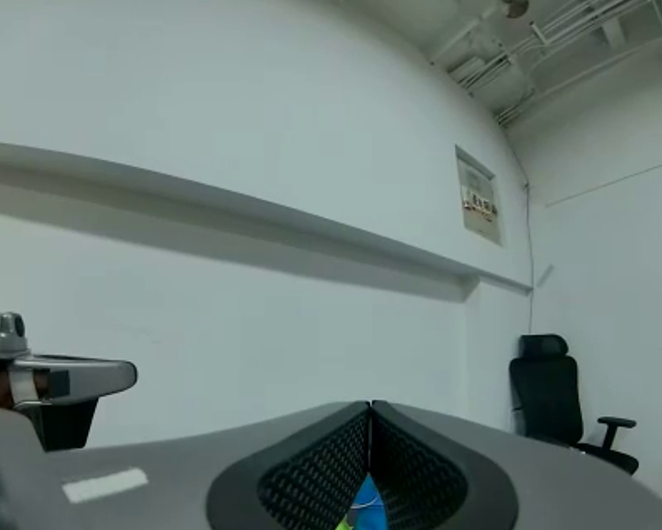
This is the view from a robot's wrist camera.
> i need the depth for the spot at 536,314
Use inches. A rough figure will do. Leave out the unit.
55
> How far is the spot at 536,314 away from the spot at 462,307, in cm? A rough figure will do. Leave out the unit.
74
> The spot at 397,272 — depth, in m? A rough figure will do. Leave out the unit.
1.08
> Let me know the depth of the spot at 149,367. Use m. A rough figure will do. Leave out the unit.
0.61
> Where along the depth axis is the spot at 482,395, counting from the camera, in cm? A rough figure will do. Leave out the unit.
103
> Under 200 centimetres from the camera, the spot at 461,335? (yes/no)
yes
